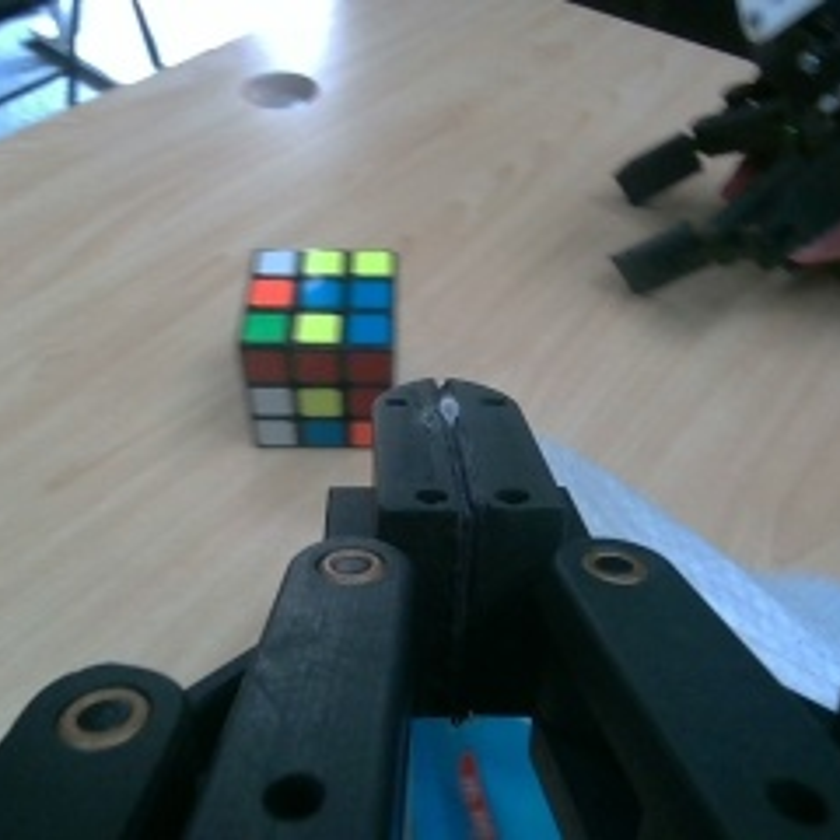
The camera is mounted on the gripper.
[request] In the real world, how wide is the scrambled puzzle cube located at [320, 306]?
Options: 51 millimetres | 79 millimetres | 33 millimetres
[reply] 51 millimetres
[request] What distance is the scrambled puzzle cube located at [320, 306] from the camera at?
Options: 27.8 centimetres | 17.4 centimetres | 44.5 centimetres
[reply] 27.8 centimetres
